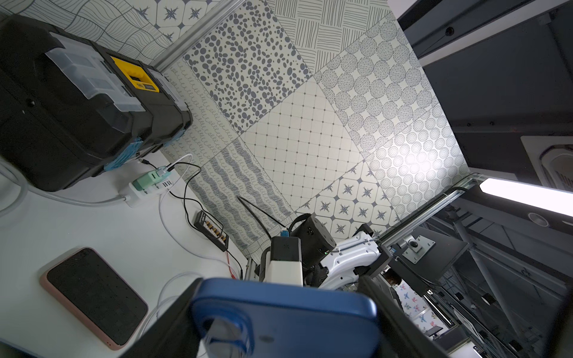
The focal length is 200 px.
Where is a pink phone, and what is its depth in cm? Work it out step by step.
Position in the image: (84, 284)
Opposite edges: (60, 261), (135, 330)
Size in the image = √((135 − 60)² + (330 − 261)²) = 102 px
True size ≈ 13.9 cm
Distance from the camera = focal length × true size / size in the image = 200 × 13.9 / 102 = 27.3 cm
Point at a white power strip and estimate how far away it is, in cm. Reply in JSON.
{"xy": [138, 197], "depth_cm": 44.1}
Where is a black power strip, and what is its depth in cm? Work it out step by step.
Position in the image: (206, 224)
Opposite edges: (196, 216), (228, 244)
Size in the image = √((228 − 196)² + (244 − 216)²) = 43 px
True size ≈ 14.0 cm
Distance from the camera = focal length × true size / size in the image = 200 × 14.0 / 43 = 65.1 cm
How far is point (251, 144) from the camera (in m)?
0.733
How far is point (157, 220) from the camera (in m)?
0.487
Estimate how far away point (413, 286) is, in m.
0.680
